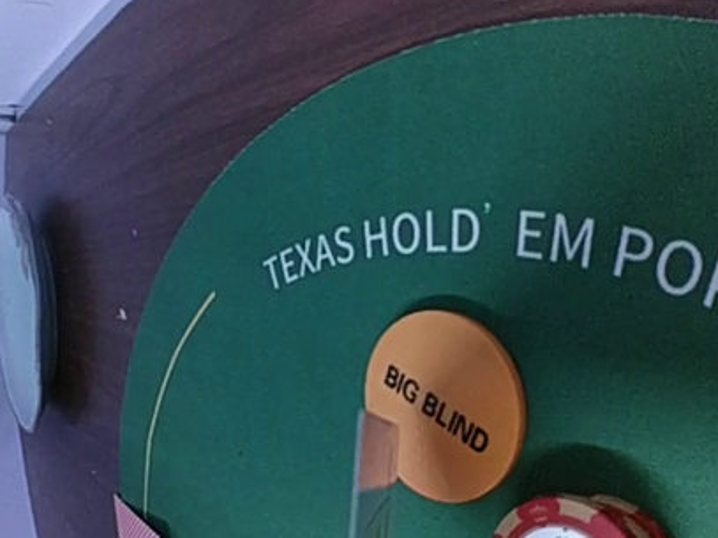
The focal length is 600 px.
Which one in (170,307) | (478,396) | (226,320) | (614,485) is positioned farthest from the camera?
(170,307)

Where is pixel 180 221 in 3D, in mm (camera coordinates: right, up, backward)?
(-77, 21, -251)

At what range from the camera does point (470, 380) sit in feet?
0.448

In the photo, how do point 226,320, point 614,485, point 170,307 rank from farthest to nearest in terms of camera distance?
point 170,307 → point 226,320 → point 614,485

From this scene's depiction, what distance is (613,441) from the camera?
0.374ft

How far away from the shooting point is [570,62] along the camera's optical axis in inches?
4.68

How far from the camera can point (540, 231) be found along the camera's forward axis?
0.415ft

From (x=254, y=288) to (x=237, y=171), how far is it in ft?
0.141

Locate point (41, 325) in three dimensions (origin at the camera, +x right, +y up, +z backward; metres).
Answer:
(-0.223, -0.038, -0.379)

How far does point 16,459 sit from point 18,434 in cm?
3.1

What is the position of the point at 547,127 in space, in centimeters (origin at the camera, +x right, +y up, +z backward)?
(4.1, 3.1, -12.4)

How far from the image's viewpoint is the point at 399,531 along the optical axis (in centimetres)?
15.8

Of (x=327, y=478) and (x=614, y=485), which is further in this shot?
(x=327, y=478)

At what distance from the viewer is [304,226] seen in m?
0.186

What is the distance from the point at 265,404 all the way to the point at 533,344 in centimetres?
10.8

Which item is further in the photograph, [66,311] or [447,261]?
[66,311]

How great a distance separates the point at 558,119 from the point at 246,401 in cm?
14.8

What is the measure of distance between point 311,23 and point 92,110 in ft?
0.716

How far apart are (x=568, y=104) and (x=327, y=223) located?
0.082 metres

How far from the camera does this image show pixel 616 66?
0.111 meters

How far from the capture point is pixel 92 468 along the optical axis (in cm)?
36.8

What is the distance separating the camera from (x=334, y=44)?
6.94 inches

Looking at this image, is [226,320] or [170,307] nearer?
[226,320]
